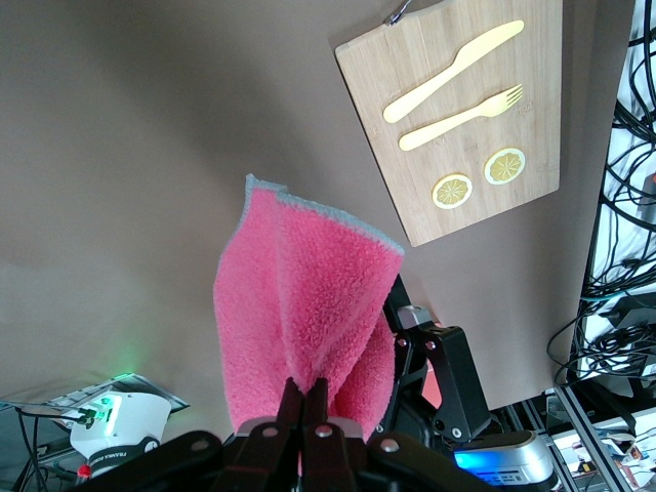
Question: Give me the depth of point [146, 21]. Answer in mm.
Answer: approx. 385 millimeters

Question: depth check: point [363, 367] beyond point [380, 190]? Reply YES or NO.
Answer: NO

Question: What's the z-distance of point [612, 178] from the camera, in mm?
Answer: approx. 630 millimeters

